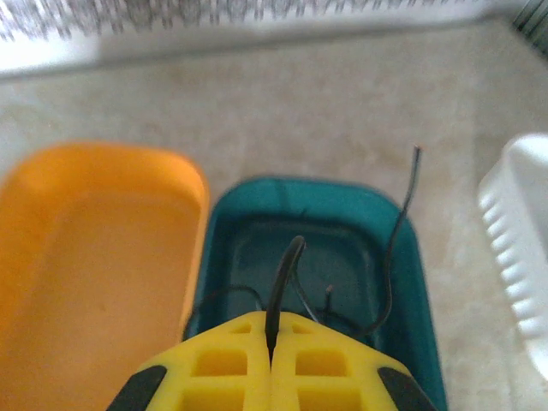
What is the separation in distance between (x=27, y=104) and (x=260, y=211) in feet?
1.007

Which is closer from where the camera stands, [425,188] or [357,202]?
[357,202]

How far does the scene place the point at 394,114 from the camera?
1.400ft

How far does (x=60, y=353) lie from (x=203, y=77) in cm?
33.8

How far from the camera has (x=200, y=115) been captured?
398 millimetres

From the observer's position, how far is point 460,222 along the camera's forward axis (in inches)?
13.93

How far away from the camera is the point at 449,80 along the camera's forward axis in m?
0.471

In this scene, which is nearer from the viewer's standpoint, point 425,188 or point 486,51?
point 425,188

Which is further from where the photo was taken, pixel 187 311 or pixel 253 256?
pixel 253 256

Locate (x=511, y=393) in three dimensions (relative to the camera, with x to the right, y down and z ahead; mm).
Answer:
(200, 152, 274)

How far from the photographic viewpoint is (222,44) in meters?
0.462

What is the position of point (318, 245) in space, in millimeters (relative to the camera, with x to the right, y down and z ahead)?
(48, 35, 322)

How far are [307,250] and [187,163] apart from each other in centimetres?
13.5

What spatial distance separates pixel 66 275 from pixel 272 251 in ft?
0.594

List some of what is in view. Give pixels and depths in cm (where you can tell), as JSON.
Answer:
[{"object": "orange bin", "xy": [85, 257], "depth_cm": 29.7}, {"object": "teal bin", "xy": [411, 282], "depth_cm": 25.6}, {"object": "black cable", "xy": [278, 295]}]

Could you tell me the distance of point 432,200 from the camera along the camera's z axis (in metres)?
0.365

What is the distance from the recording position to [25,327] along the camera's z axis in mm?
264

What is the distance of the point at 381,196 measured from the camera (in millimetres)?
281
